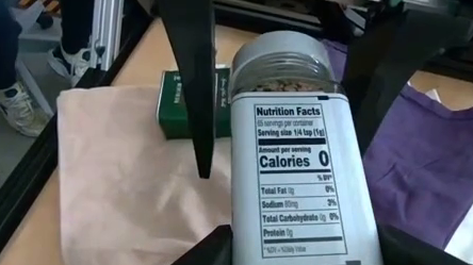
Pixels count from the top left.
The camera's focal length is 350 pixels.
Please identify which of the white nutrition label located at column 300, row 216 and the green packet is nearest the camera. white nutrition label
